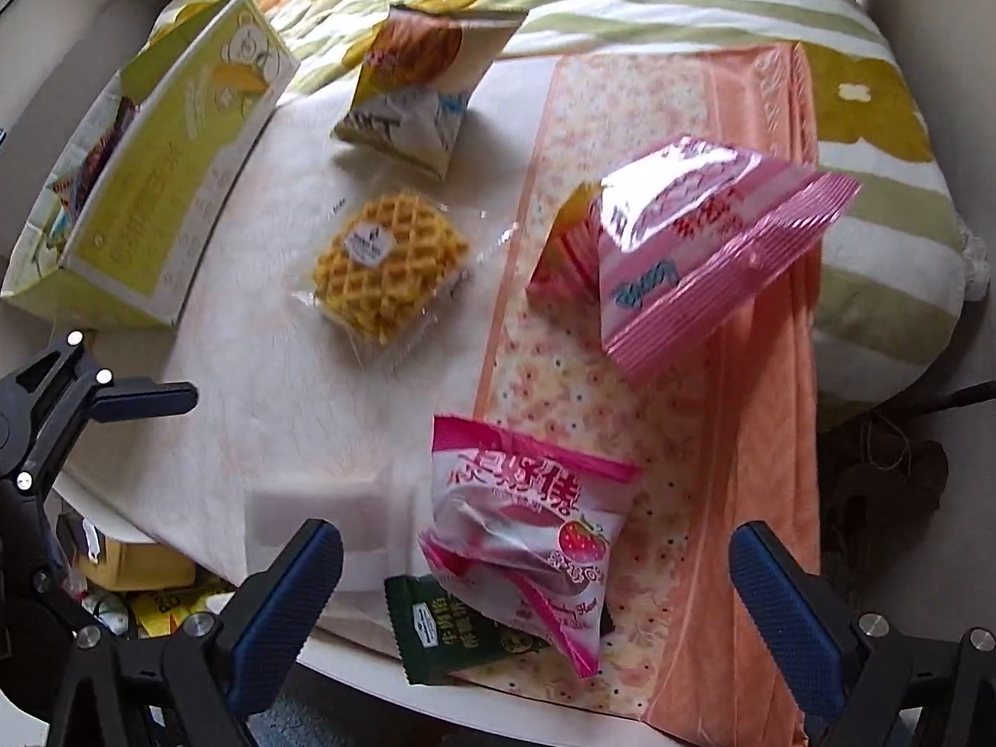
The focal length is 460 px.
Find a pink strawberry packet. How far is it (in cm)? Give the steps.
Position in the image: (524, 528)
Opposite edges: (425, 528), (609, 565)
Size in pixels = √((609 − 425)² + (565 − 528)²) = 188 px
True size ≈ 6.6 cm
Distance = focal length × true size ÷ size in pixels = 460 × 6.6 ÷ 188 = 16.1 cm
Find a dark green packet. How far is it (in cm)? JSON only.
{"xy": [449, 633], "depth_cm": 17.9}
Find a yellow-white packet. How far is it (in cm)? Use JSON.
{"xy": [412, 87], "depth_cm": 21.6}
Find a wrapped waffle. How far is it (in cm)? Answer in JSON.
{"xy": [389, 270], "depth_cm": 21.5}
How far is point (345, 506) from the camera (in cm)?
19.7
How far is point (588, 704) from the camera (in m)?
0.170
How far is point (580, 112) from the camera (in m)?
0.254
